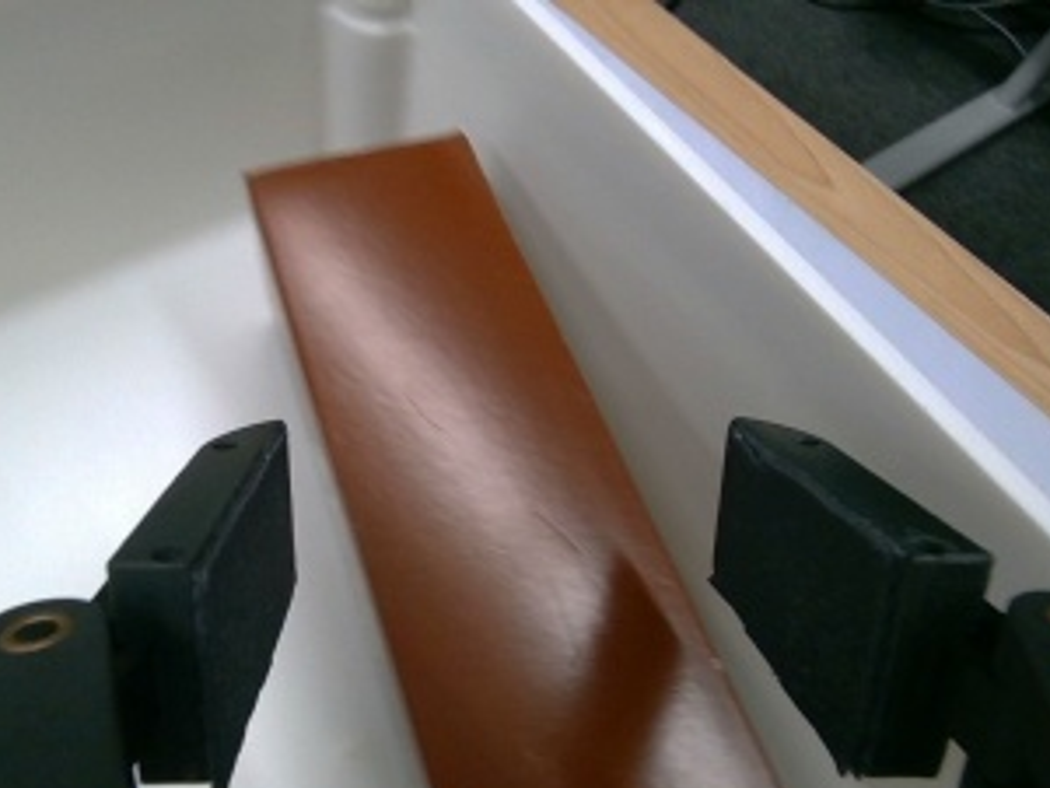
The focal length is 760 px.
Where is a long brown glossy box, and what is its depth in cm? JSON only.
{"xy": [488, 509], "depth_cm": 12.5}
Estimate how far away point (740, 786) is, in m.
0.109
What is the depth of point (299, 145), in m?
0.207
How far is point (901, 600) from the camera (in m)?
0.068
